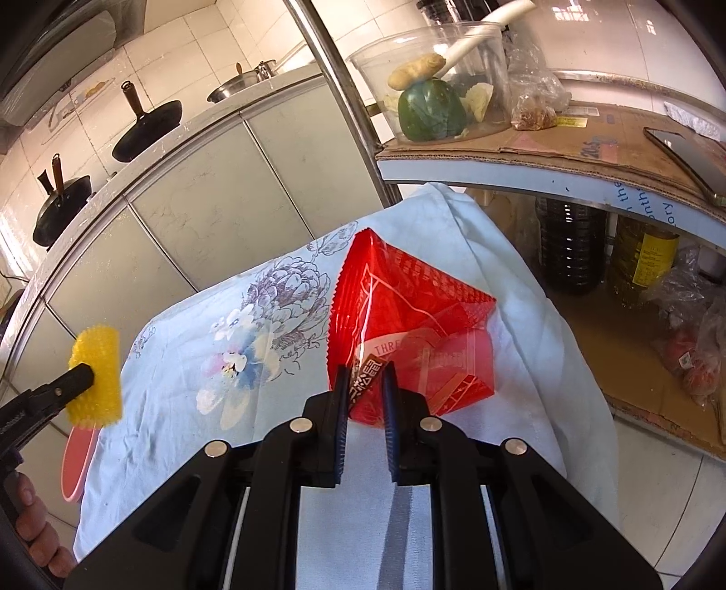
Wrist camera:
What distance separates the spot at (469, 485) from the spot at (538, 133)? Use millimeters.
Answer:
362 mm
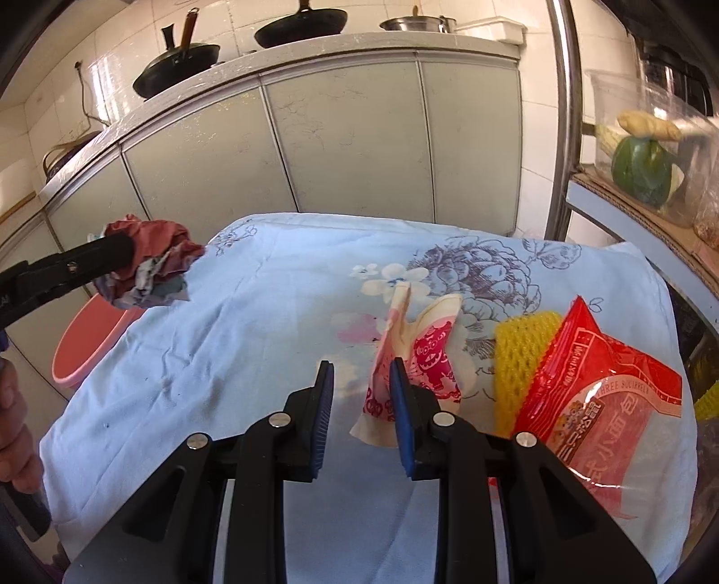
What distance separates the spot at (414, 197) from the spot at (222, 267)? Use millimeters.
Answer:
634 mm
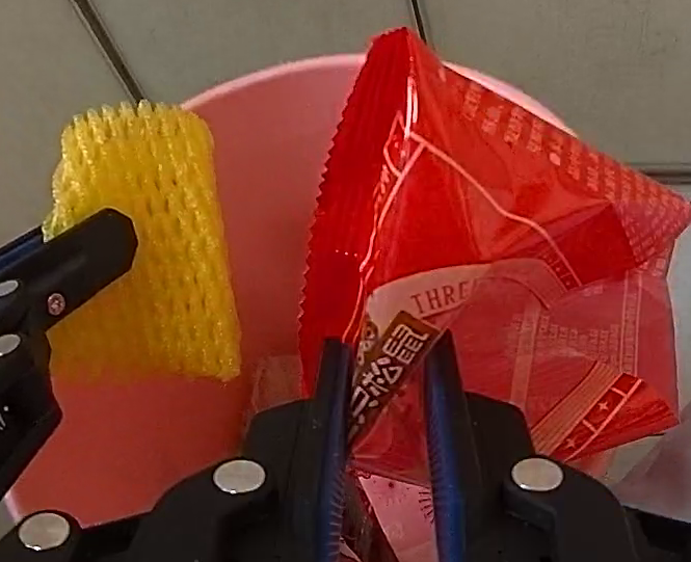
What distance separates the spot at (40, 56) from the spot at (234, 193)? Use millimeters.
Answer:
462 mm
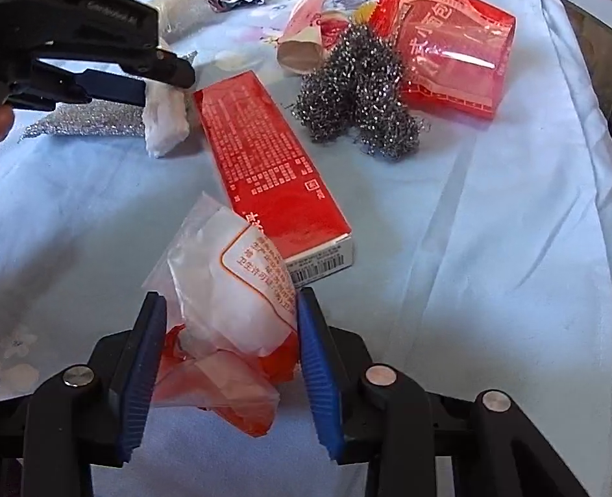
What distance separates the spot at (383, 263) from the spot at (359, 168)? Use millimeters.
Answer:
59 mm
